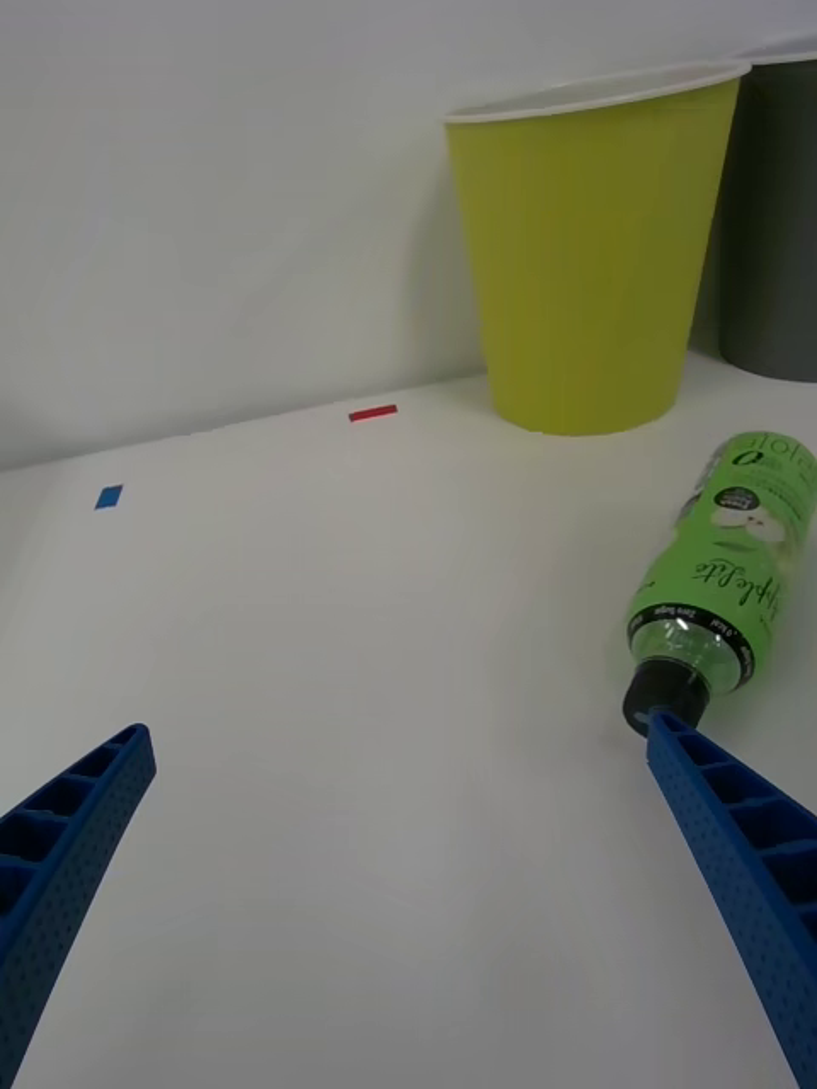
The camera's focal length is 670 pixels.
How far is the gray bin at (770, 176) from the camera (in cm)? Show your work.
True size ~ 23.2 cm
Edge pixels: (768, 62), (768, 375)
Size in pixels = 375 - 62 = 313 px
Distance = focal length * true size / size in pixels = 670 * 23.2 / 313 = 49.7 cm
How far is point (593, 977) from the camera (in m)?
0.23
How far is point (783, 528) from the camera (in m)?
0.33
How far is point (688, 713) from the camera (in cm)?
27.6
